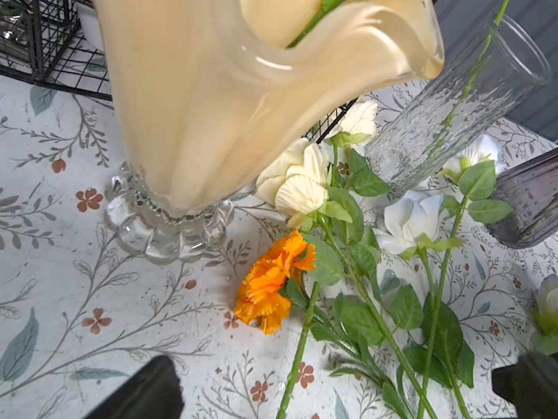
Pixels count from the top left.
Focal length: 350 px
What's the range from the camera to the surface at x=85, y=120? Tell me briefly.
Around 30.2 cm.

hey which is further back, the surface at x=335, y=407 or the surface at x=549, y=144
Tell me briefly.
The surface at x=549, y=144 is the farther one.

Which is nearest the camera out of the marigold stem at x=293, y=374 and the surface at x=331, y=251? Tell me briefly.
the marigold stem at x=293, y=374

